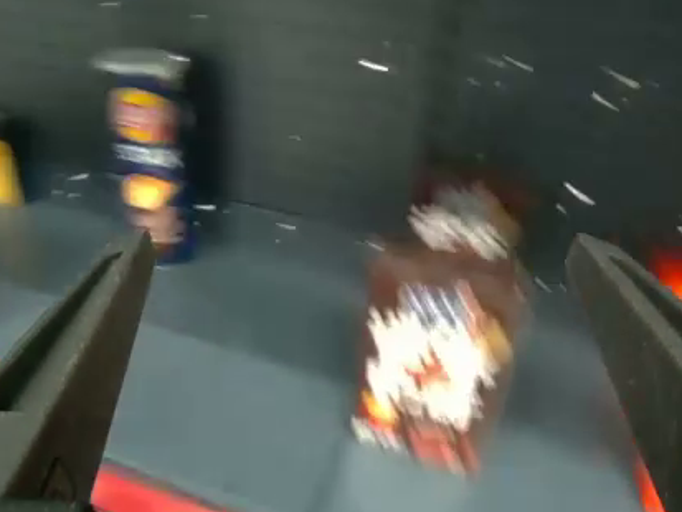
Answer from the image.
How far apart are the brown box at [443, 341] and the spot at [661, 405] in real space, point to point in cm? 26.0 cm
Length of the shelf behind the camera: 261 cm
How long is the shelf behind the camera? The shelf behind the camera is 261 cm long.
Looking at this photo, what's the depth of the spot at [20, 484] in cm? 6.5 cm
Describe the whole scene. A blurry view from between two dark gripper jaws shows a grey surface in front of a dark backdrop. A dark blue can with a light top stands at the left, and a shiny brown package with white glare is right of centre. Bits of red and orange show near the edges, and something yellow is at the far left.
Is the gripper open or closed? It is open.
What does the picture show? It shows a motion-blurred view between two gripper jaws of a blue can and a shiny brown package on a grey surface.
